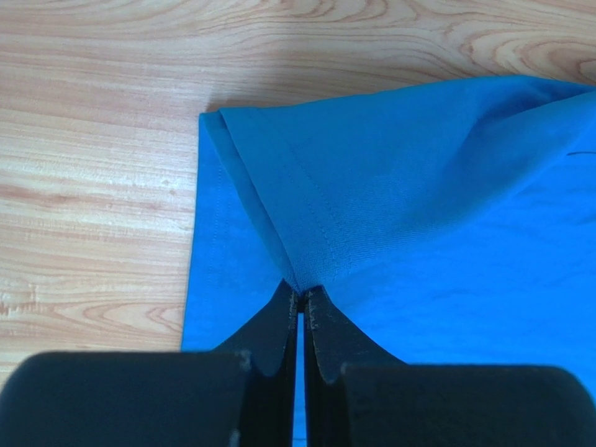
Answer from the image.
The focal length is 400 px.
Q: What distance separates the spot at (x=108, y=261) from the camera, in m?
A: 0.267
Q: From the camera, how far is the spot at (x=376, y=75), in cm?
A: 23.4
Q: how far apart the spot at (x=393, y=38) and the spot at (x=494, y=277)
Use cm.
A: 18.4
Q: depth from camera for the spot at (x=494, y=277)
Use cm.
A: 29.6
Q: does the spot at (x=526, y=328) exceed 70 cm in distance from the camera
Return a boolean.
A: false
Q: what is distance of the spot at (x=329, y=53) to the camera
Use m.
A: 0.228
